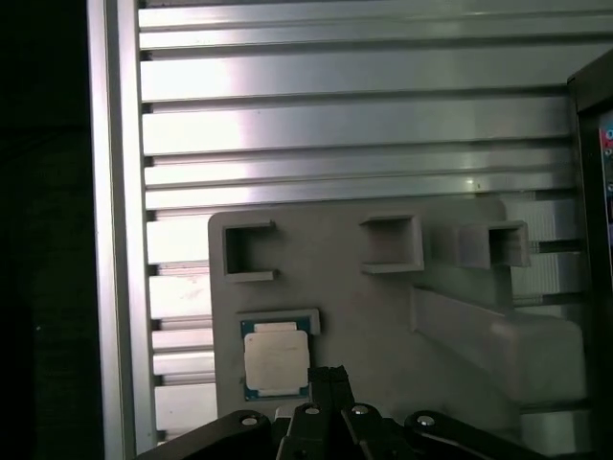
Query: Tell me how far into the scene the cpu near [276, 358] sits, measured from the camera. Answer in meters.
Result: 0.254 m
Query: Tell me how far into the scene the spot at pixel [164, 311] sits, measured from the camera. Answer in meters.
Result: 0.275 m
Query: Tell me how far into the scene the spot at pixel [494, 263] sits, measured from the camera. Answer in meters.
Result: 0.268 m
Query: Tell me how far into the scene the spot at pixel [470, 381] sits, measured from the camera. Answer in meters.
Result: 0.274 m
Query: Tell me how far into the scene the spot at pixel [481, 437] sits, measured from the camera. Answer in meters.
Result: 0.099 m
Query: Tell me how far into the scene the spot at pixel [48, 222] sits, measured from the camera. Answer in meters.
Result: 1.089 m
